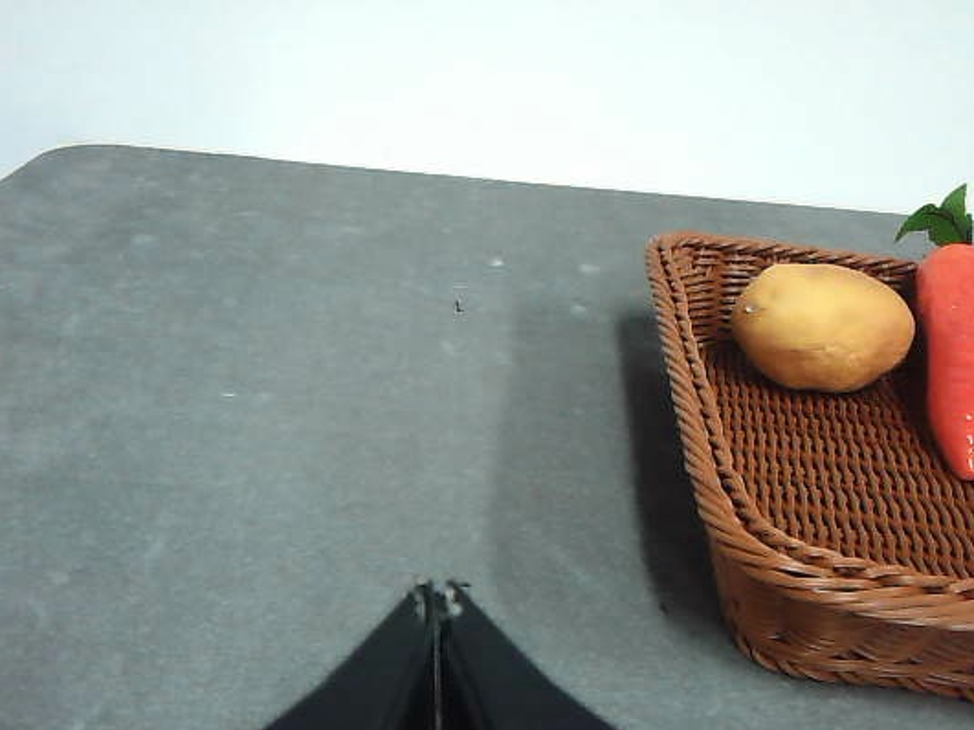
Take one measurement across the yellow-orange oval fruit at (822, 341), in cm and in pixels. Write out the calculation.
Real size ≈ 6.0 cm
Edges: (822, 265), (822, 389)
Size in the image = 389 − 265 = 124 px
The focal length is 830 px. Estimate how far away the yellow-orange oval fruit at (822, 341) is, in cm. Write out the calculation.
Depth = focal length × real size ÷ size in the image = 830 × 6.0 ÷ 124 = 40.2 cm
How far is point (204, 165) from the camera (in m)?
0.69
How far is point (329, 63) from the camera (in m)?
0.68
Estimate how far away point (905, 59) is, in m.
0.67
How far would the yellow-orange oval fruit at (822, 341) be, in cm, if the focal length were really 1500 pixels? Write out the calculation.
Depth = focal length × real size ÷ size in the image = 1500 × 6.0 ÷ 124 = 72.6 cm
